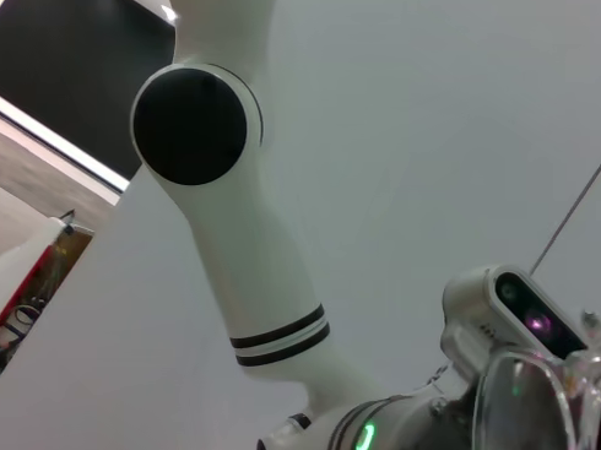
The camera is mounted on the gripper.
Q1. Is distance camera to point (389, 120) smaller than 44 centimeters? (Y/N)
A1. N.

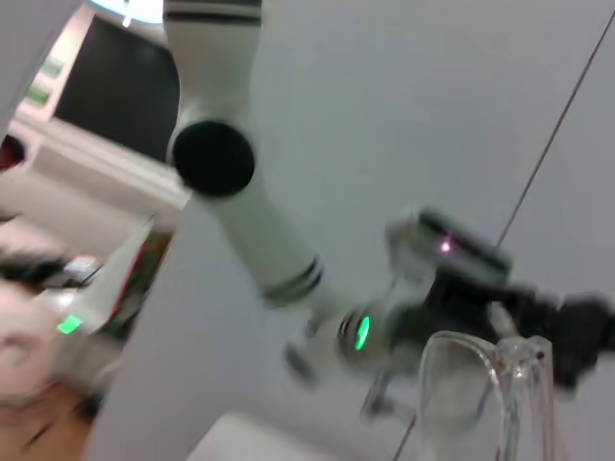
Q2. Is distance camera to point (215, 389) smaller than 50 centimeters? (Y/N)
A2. N.

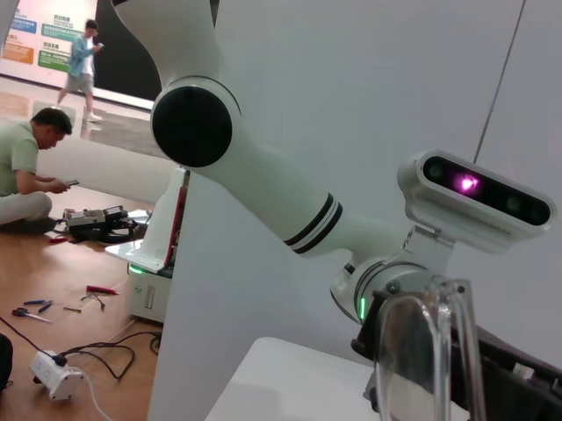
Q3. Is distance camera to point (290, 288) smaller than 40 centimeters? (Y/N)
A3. N.

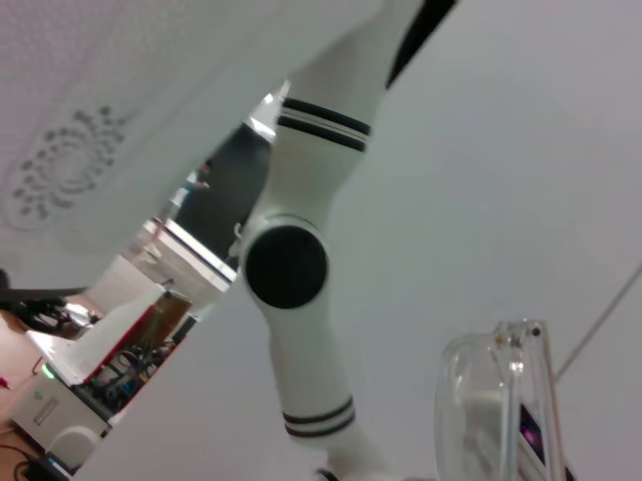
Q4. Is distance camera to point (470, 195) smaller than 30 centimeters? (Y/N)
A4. N.

